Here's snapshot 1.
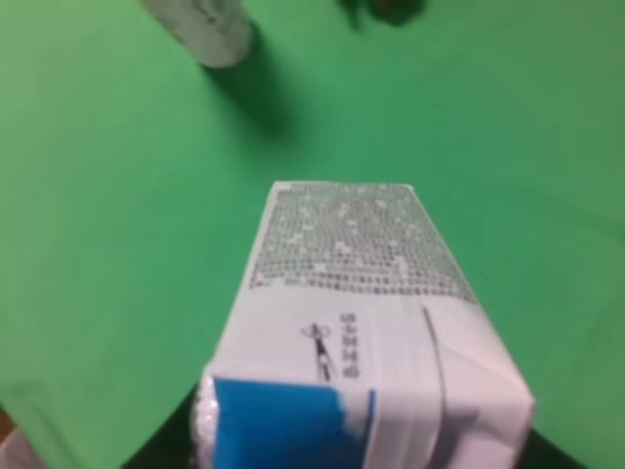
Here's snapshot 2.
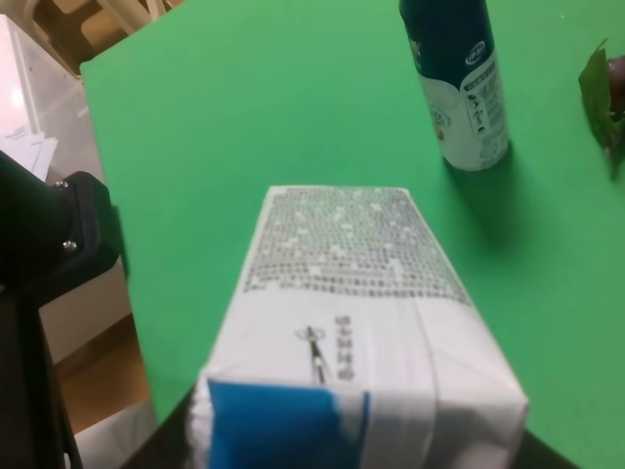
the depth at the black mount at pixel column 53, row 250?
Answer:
503 millimetres.
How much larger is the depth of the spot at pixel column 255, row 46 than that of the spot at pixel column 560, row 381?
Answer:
474 millimetres.
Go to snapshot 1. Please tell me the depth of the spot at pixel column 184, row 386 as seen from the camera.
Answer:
376 millimetres.
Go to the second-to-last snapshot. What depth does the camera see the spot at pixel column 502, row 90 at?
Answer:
363 millimetres.
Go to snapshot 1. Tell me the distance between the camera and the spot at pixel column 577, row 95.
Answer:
349 millimetres.
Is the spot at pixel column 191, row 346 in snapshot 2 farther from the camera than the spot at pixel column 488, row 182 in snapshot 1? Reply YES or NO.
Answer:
YES.
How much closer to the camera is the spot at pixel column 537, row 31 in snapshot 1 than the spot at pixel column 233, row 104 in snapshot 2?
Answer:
191 millimetres.
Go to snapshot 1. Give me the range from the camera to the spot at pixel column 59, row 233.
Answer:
438 millimetres.
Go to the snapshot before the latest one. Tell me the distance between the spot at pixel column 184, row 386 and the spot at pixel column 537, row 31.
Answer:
312 millimetres.
